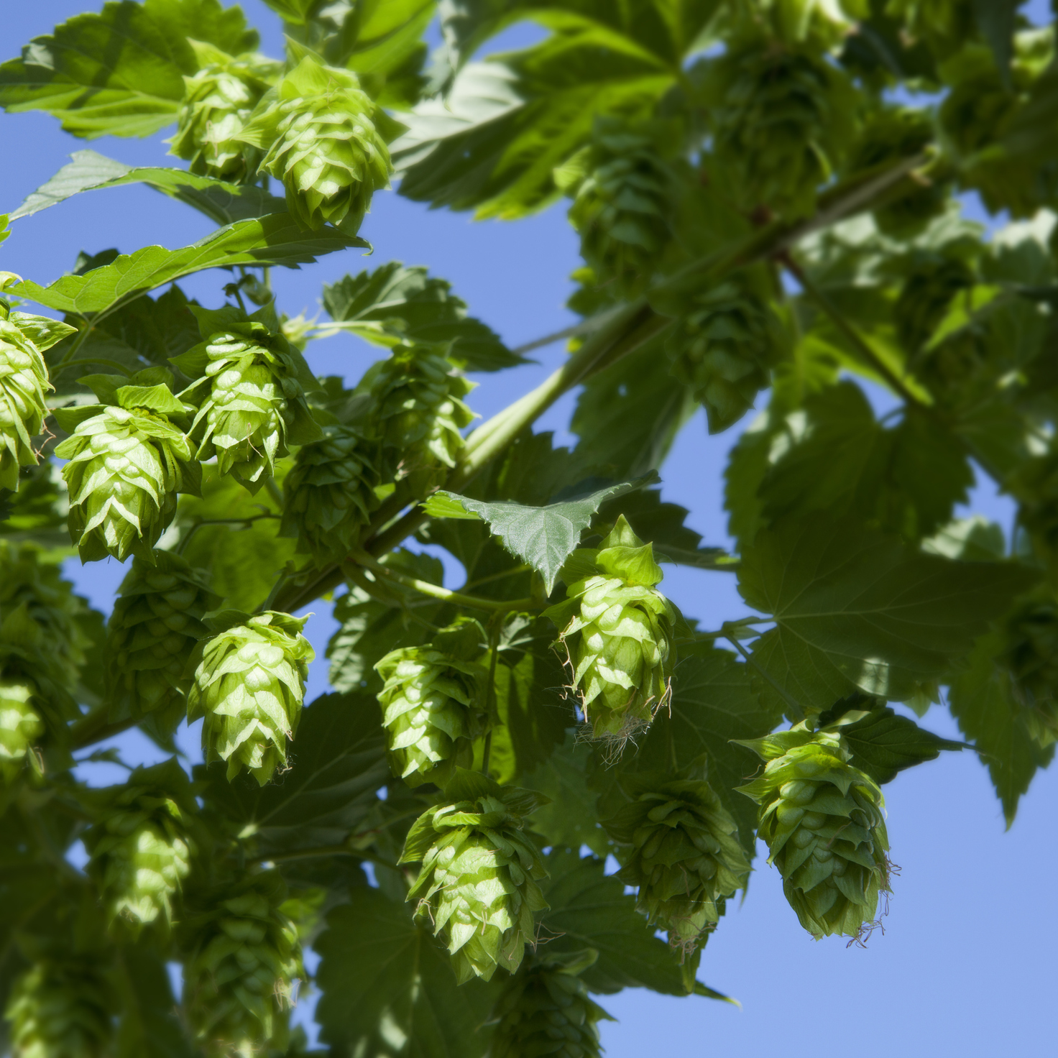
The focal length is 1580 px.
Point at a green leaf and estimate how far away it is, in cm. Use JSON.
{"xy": [187, 261], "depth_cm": 35.4}
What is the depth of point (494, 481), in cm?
40.4
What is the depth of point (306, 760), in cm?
40.7
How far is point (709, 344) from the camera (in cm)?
39.7
